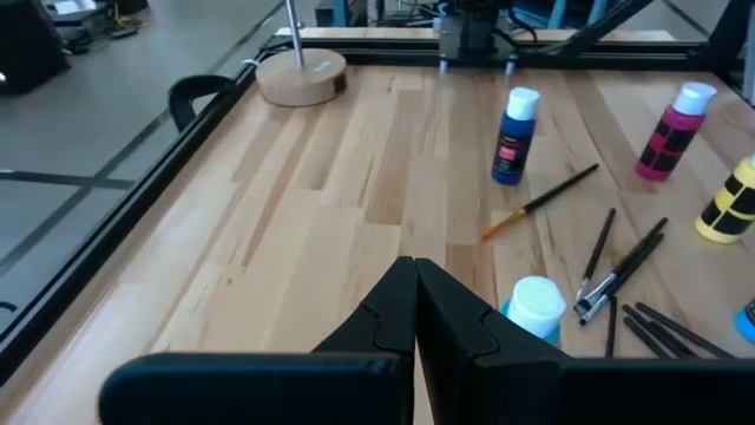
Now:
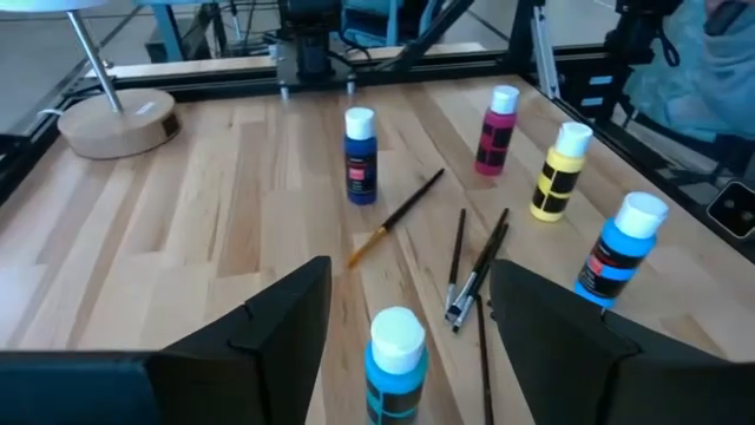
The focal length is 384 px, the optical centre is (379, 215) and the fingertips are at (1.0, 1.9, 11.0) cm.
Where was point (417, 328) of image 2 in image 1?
[558, 299]
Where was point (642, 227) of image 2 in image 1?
out of view
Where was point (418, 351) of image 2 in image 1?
[553, 321]
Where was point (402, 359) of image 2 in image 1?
[536, 323]
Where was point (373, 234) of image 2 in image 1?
[512, 213]
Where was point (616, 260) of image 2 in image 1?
out of view
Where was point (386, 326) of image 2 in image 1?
[527, 289]
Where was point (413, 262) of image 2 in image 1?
[548, 249]
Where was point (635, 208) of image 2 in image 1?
out of view
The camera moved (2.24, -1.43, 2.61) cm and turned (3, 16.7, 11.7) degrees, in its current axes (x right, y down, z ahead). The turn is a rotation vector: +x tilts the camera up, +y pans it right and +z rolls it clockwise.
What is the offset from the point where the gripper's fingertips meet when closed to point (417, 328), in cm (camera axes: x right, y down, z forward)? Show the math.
Same point in image 1: (558, 299)
Lens distortion: small
Corrected for the turn = (558, 299) rotated by (-3, -16.7, -11.7) degrees = (450, 287)
Shift in y = 287 − 328 = -41 px
Pixels from centre = 287 − 215 = 72 px
Depth = (focal length × move down − pixels from centre × move ahead) ÷ shift = (384 × (-1.43) − 72 × 2.61) ÷ (-41) = (-549.12 − 187.92) ÷ (-41) = -737.04 ÷ (-41) = 18.0 cm
Right of the camera = (x − centre x) × depth ÷ focal length = (417 − 379) × 18.0 ÷ 384 = 1.8 cm
Down from the camera = (y − centre y) × depth ÷ focal length = (328 − 215) × 18.0 ÷ 384 = 5.3 cm
Offset = (right, down, depth) − fingertips = (1.8, 5.3, 18.0) − (1.0, 1.9, 11.0) = (0.8, 3.4, 7.0) cm
If I closed now, would that point be between the fingertips? no
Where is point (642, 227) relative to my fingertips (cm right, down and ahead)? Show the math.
Same point in image 1: out of view, so can't triangulate
Depth ≈ 25.8 cm
Right of the camera ≈ 17.9 cm
Down from the camera ≈ 0.8 cm
Offset = (right, down, depth) − fingertips = (17.9, 0.8, 25.8) − (1.0, 1.9, 11.0) = (16.9, -1.1, 14.8) cm
If I closed now, would that point be between the fingertips? no
